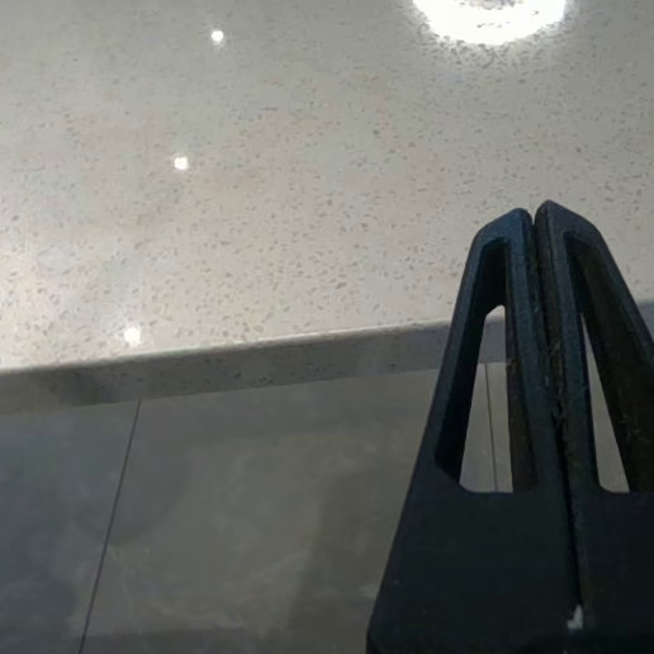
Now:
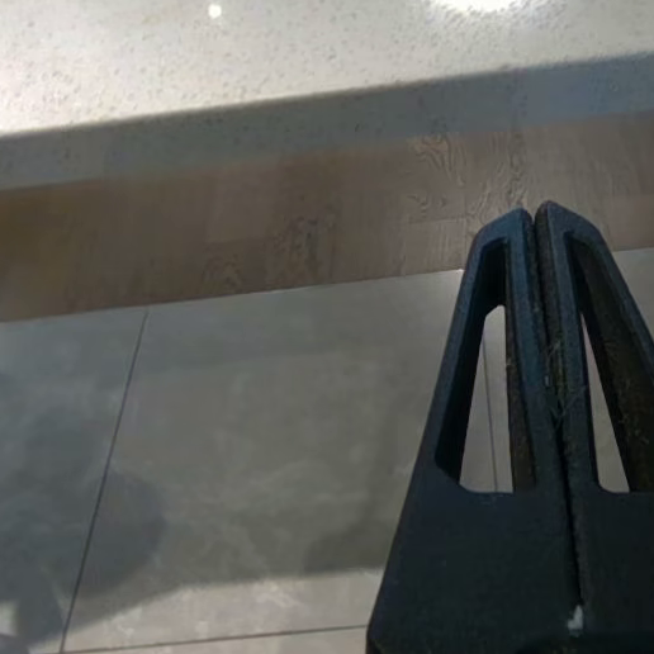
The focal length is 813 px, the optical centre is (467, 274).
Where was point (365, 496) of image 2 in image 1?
[369, 591]
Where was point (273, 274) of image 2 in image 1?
hidden
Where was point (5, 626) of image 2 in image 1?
out of view
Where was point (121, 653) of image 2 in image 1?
out of view
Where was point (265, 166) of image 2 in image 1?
hidden
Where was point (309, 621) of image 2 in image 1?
out of view
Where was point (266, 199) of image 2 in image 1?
hidden
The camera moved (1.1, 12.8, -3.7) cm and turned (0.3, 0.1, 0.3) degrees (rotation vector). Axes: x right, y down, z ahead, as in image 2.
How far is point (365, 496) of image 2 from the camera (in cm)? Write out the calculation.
Match in image 1: (369, 591)
Lens distortion: small
Corrected for the turn = (369, 591) rotated by (-0.3, -0.1, -0.3) degrees = (369, 596)
Disparity in y = 596 − 496 = 100 px
Pixels from centre = 596 − 274 = 322 px
Depth = (focal length × move down − pixels from centre × move ahead) / disparity = (813 × 12.8 − 322 × (-3.7)) / 100 = (10406.4 − (-1191.4)) / 100 = 11597.8 / 100 = 116.0 cm
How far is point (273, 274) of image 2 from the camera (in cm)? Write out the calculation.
Match in image 1: hidden, so can't triangulate
Depth by eye ≈ 142.6 cm
